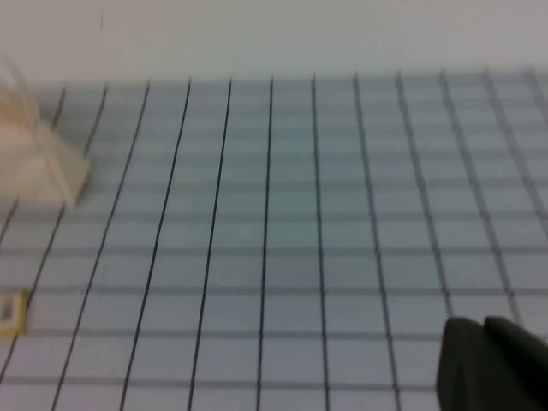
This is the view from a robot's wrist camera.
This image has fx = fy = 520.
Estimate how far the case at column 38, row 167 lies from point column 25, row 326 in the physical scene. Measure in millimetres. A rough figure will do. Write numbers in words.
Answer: one hundred forty-eight millimetres
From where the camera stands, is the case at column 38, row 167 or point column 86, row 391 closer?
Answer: point column 86, row 391
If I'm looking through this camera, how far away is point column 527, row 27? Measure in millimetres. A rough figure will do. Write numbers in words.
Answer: five hundred seventy-one millimetres
